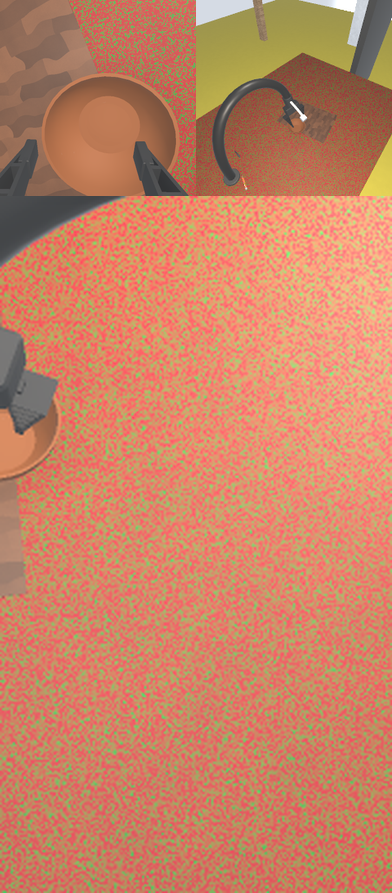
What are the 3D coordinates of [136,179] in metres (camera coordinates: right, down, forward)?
(0.038, 0.082, 0.204)

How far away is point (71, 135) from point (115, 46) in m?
0.107

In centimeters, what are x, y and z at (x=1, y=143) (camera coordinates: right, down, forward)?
(-12.2, 5.7, 24.3)

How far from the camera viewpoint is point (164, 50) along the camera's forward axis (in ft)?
0.651

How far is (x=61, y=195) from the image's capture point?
0.828 feet

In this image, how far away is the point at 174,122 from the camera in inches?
6.77

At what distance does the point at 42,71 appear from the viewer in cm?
21.5

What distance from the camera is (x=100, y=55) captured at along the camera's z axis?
0.206 m

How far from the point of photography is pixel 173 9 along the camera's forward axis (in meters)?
0.189

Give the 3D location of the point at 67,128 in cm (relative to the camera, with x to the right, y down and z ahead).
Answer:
(-3.4, 3.3, 21.4)

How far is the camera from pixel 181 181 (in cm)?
23.1

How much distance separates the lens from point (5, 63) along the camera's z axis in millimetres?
217

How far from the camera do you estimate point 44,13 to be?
7.85 inches
